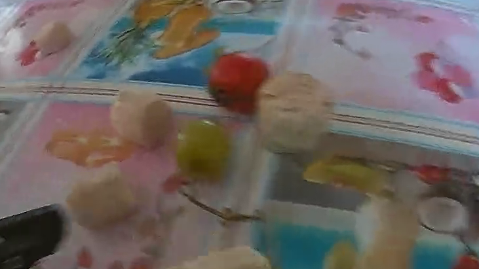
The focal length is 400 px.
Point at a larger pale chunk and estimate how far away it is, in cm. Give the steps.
Position in the image: (293, 112)
Edge pixels: (292, 151), (296, 72)
Span in pixels = sqrt((296 - 292)^2 + (151 - 72)^2) = 79 px
Physical span: about 3.6 cm
Distance = focal length * physical span / span in pixels = 400 * 3.6 / 79 = 18.2 cm
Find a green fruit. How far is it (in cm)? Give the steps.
Position in the image: (204, 150)
Edge pixels: (175, 152), (231, 152)
Span in pixels = 231 - 175 = 56 px
Physical span: about 2.4 cm
Distance = focal length * physical span / span in pixels = 400 * 2.4 / 56 = 17.1 cm
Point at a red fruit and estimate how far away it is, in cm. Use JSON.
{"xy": [238, 78], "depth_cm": 18.7}
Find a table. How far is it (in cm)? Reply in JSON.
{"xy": [394, 61], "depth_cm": 21.6}
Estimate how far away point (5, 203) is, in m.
0.189
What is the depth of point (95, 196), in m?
0.159
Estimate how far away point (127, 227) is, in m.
0.172
